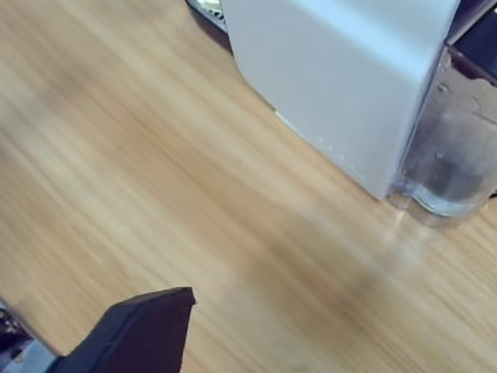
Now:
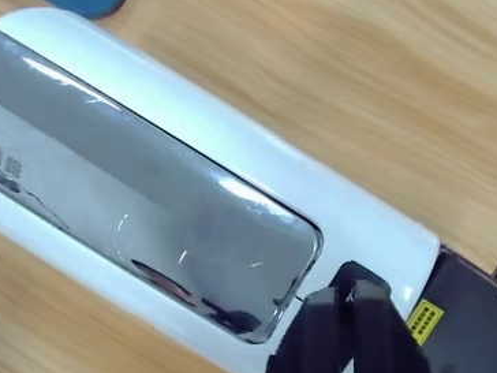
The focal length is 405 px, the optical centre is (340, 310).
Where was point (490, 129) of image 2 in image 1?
out of view
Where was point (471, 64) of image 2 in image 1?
out of view
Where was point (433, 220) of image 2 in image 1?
hidden
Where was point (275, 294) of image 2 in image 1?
out of view
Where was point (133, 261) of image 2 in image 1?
out of view
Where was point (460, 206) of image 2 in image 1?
out of view
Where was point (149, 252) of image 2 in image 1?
out of view
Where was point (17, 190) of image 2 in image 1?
out of view
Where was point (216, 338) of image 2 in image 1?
out of view
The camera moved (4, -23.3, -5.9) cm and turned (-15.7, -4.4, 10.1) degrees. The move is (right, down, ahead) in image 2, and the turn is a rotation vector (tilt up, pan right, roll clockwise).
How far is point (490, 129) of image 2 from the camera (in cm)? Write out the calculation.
Same point in image 1: out of view, so can't triangulate
Depth by eye ≈ 34.6 cm
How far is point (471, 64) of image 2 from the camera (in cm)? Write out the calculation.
Same point in image 1: out of view, so can't triangulate
Depth by eye ≈ 34.2 cm
